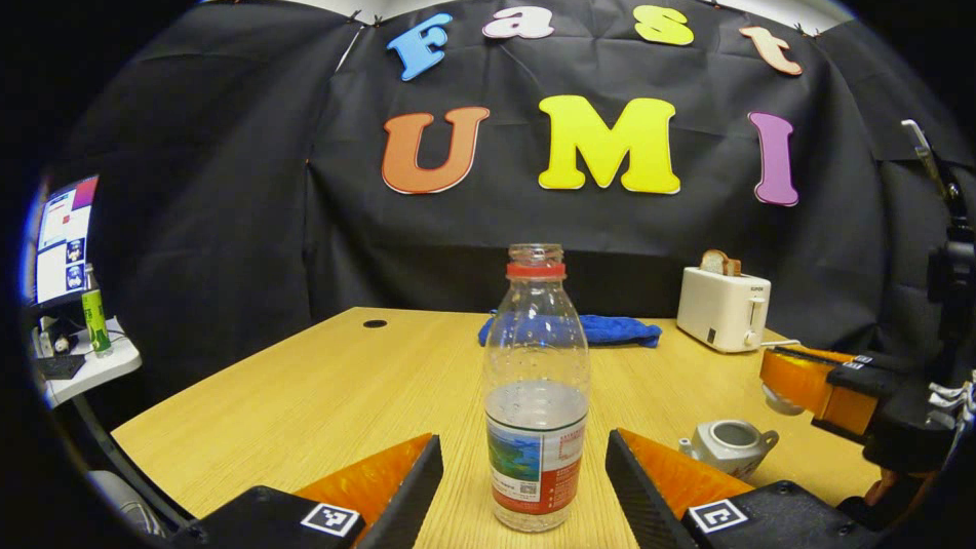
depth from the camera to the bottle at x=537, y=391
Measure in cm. Approx. 15.0 centimeters.
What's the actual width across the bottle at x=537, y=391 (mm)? Approx. 53 millimeters.
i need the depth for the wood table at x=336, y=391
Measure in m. Approx. 0.348 meters.
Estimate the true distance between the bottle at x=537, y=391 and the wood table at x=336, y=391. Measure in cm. Approx. 32.4 centimeters.
